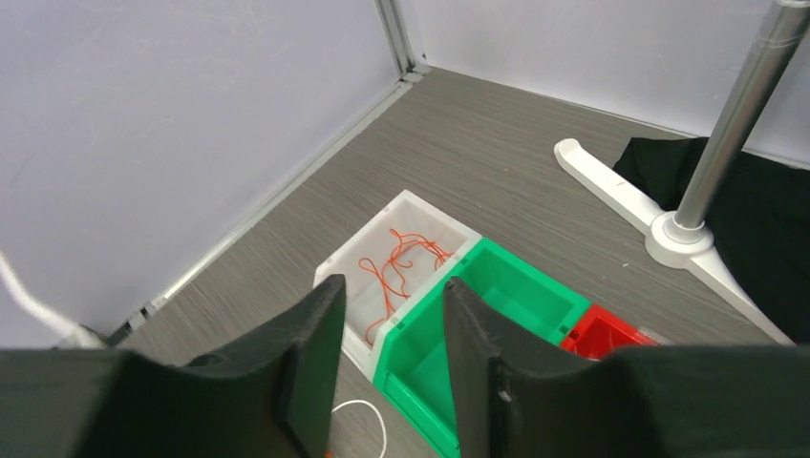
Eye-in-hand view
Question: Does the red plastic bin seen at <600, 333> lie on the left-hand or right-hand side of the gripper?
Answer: Right.

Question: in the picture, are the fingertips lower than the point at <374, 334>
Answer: No.

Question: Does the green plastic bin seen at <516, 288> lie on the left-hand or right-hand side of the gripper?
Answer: Right.

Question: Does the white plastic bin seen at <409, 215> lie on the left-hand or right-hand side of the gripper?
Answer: Right.

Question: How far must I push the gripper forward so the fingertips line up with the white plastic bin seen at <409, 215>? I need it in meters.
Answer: Approx. 0.25 m.

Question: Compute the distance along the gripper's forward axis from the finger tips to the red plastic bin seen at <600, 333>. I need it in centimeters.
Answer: Approx. 8 cm.

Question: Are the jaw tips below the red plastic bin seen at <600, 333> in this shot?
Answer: No.

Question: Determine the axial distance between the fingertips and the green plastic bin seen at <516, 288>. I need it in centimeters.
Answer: Approx. 15 cm.

